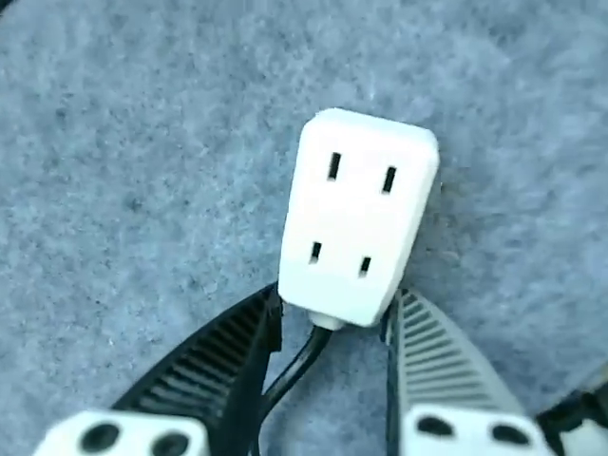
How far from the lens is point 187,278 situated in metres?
0.14

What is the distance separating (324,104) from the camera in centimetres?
10.7

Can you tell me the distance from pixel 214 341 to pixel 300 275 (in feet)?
0.08

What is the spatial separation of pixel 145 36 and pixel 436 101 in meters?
0.07

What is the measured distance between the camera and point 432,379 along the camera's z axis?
3.40 inches

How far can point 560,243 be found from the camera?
4.15 inches

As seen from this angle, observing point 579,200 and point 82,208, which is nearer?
point 579,200

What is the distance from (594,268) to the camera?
0.346 ft

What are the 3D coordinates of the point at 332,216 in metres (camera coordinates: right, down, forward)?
(0.007, -0.003, 0.098)

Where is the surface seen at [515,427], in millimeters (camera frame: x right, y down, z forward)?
(37, 34, 74)

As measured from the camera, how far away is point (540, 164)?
100 mm

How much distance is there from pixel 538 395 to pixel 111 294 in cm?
13.6

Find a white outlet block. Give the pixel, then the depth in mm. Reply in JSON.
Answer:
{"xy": [357, 214], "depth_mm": 96}

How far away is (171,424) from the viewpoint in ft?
0.24

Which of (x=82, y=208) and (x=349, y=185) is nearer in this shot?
(x=349, y=185)

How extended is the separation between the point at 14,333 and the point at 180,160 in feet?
0.35

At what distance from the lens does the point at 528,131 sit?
0.10 metres

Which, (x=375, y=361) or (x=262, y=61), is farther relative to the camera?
(x=375, y=361)
